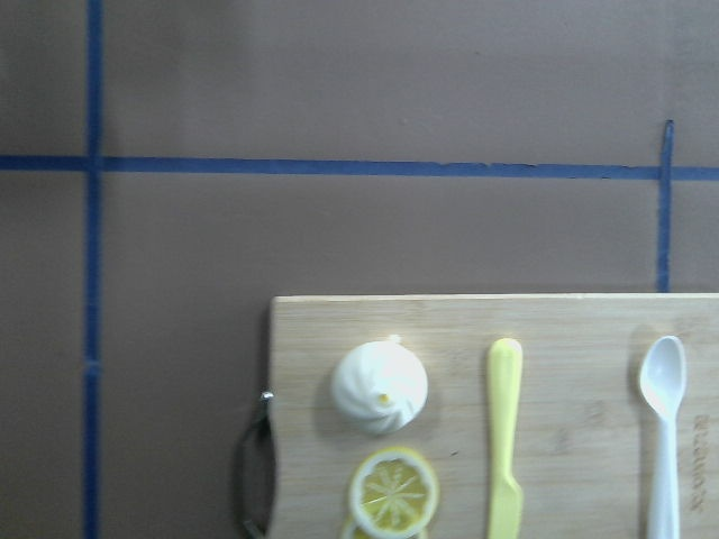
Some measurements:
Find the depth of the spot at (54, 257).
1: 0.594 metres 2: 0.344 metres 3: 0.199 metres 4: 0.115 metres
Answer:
2
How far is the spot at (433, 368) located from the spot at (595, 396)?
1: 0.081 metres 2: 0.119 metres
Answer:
2
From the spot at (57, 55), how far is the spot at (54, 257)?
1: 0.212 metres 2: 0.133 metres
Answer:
2
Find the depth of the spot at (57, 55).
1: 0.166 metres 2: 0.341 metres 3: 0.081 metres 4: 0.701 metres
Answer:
2
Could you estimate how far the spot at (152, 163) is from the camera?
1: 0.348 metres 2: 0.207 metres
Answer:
1
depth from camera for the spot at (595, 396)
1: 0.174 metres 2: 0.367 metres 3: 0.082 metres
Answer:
2
